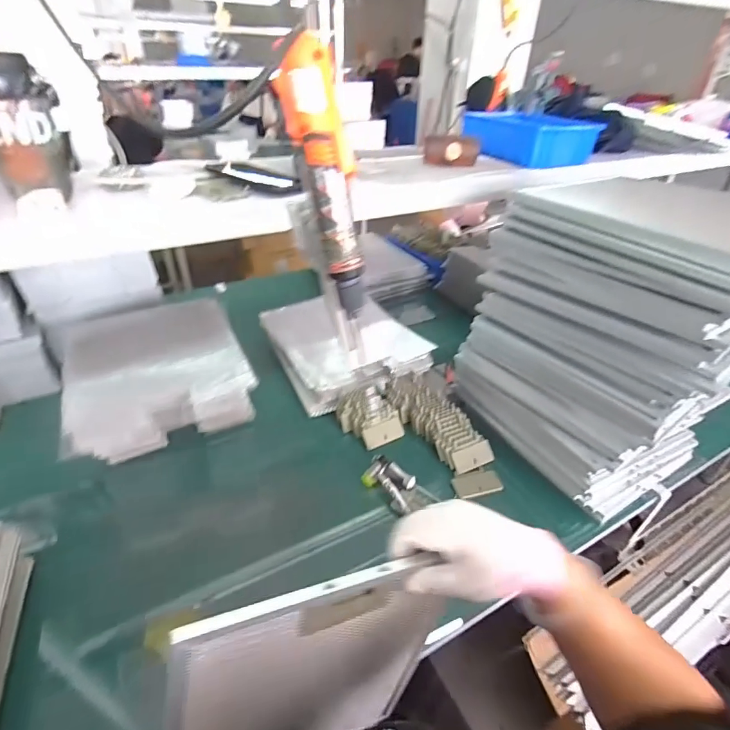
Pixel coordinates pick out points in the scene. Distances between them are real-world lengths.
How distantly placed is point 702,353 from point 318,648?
0.570 metres

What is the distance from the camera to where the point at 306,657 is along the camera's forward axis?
1.533 feet

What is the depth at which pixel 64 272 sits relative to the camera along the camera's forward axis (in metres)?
0.864

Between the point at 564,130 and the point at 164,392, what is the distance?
0.873 m

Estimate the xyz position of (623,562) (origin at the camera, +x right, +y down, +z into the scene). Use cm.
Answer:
(52.1, 39.9, 83.9)

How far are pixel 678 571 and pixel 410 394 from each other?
2.000 ft

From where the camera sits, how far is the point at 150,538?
3.084 ft

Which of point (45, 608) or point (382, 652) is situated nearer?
point (382, 652)

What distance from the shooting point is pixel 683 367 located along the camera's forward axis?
0.531m

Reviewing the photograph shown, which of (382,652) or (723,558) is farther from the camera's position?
(723,558)

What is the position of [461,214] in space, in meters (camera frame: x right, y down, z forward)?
(0.407, -0.631, 1.747)

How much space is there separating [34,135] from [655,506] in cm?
108.0

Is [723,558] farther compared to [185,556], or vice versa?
[185,556]

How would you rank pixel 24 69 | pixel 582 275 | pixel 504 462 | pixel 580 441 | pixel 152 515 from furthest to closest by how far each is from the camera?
pixel 152 515
pixel 504 462
pixel 580 441
pixel 582 275
pixel 24 69

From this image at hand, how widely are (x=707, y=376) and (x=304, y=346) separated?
69.1 cm

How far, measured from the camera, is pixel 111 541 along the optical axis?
91.6 cm

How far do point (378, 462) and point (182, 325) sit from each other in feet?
1.690

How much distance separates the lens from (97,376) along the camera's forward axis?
68.1 cm

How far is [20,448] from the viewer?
2.866 feet

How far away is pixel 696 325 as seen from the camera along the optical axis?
0.482 meters

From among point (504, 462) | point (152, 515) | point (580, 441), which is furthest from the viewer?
point (152, 515)

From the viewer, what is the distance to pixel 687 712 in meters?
0.346

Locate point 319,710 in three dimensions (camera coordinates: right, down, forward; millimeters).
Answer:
(-50, 383, 461)
